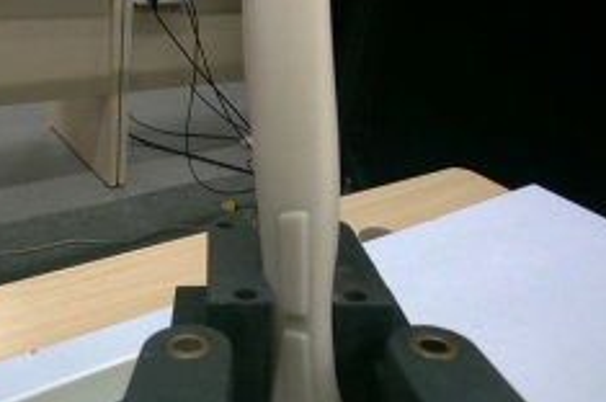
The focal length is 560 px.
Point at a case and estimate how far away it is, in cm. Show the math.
Pixel: (295, 168)
Edges: (260, 221), (338, 217)
Size in pixels = √((338 - 260)² + (221 - 217)²) = 78 px
True size ≈ 1.1 cm
Distance = focal length · true size / size in pixels = 560 · 1.1 / 78 = 7.9 cm
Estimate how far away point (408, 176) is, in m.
1.481
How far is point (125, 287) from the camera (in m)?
0.444
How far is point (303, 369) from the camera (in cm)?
8.1
